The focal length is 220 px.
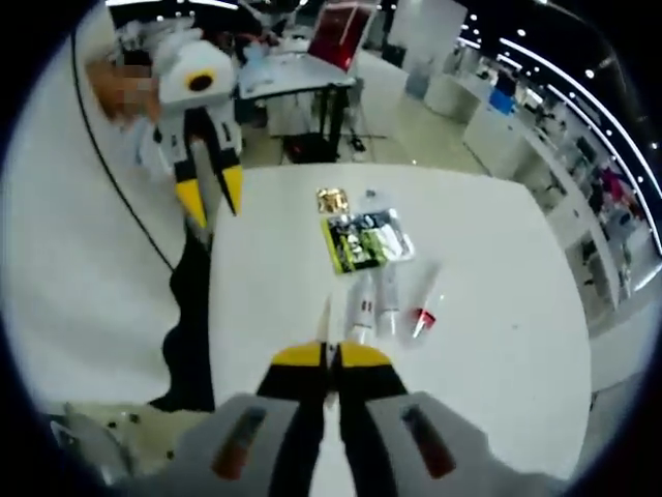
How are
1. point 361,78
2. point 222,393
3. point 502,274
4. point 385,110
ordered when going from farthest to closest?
point 385,110 → point 361,78 → point 502,274 → point 222,393

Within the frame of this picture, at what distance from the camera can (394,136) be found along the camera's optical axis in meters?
2.042

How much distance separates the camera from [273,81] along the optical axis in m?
0.388

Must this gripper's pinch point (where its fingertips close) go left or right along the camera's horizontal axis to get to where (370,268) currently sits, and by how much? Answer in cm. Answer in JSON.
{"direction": "right", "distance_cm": 5.4}

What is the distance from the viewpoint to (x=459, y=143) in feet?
7.534

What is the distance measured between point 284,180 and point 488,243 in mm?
514

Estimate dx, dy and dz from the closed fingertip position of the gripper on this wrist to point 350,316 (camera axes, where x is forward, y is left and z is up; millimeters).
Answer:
(191, -16, -52)

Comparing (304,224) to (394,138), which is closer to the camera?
(304,224)

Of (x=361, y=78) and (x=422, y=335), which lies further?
(x=361, y=78)

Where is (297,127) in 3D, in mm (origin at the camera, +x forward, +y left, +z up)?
(1650, 300, 1017)

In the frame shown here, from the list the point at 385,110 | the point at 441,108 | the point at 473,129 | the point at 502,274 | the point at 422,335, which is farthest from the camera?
the point at 441,108

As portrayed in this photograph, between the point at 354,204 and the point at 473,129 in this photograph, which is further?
the point at 473,129

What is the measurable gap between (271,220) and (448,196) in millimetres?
443

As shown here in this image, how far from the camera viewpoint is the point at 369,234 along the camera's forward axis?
0.399m

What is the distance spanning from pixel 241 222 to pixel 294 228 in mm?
103

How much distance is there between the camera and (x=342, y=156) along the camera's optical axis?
1698 millimetres

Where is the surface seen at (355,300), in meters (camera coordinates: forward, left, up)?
(0.333, -0.036, -0.086)

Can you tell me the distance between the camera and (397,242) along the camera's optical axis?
1.309ft

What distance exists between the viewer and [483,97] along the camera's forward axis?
173.9 cm

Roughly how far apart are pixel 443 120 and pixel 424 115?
371 mm

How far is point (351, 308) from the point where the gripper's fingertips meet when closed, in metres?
0.203

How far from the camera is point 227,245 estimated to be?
1.161 feet

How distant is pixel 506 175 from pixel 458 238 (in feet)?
8.262

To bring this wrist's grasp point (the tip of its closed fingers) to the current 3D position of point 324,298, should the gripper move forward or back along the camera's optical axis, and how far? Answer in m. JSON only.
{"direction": "forward", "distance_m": 0.201}

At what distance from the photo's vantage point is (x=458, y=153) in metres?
2.121

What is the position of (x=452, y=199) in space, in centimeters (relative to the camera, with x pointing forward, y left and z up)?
(50.1, -31.8, 12.4)

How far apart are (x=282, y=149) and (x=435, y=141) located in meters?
1.793
